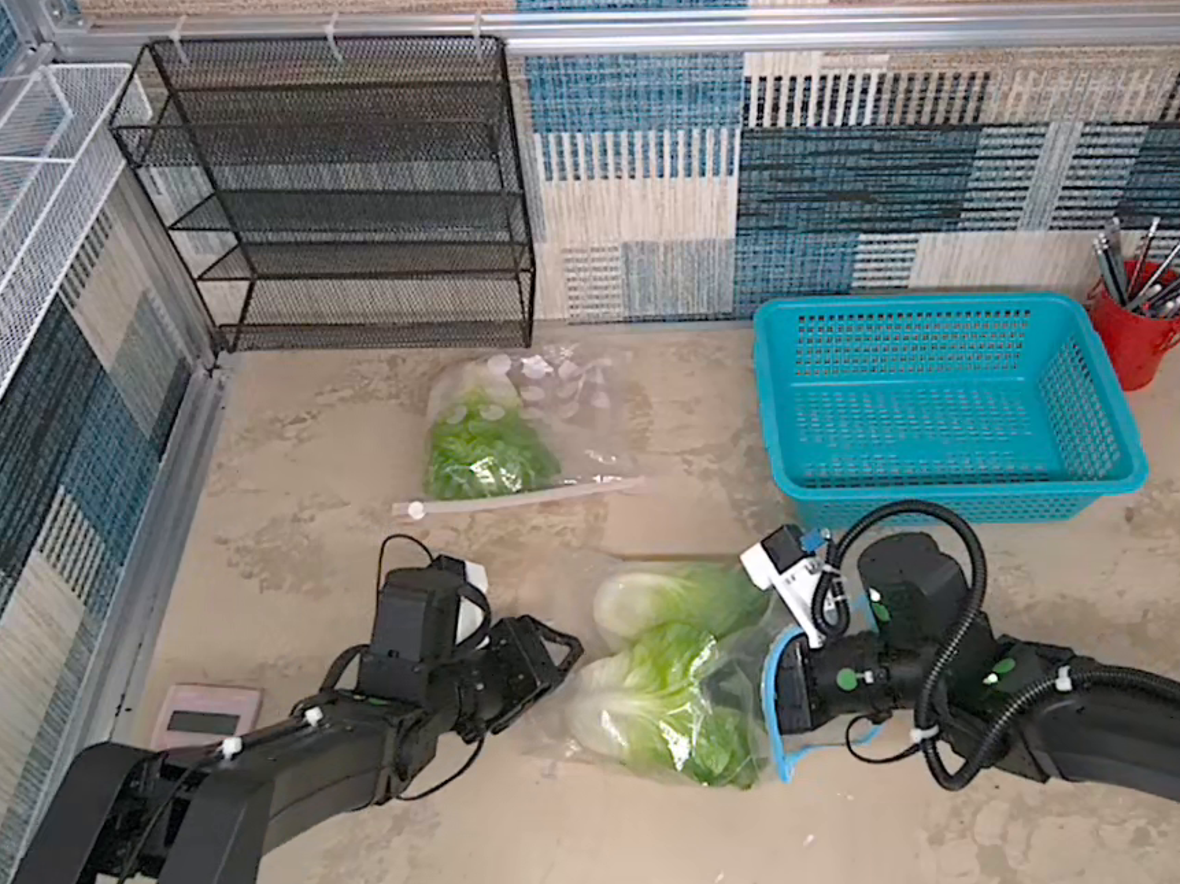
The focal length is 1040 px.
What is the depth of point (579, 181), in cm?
111.6
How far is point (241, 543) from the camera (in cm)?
105.5
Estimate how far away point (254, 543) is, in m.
1.051
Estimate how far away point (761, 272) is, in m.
1.221
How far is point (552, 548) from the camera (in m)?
1.042
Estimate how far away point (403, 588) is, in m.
0.738
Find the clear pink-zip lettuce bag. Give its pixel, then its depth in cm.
(520, 422), 104.6 cm
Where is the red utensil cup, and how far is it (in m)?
(1140, 335), 1.096 m
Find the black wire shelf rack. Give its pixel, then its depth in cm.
(336, 193), 112.2 cm
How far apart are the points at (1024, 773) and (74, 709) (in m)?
0.864
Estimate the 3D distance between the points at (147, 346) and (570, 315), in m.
0.474
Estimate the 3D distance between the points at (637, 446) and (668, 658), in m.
0.329
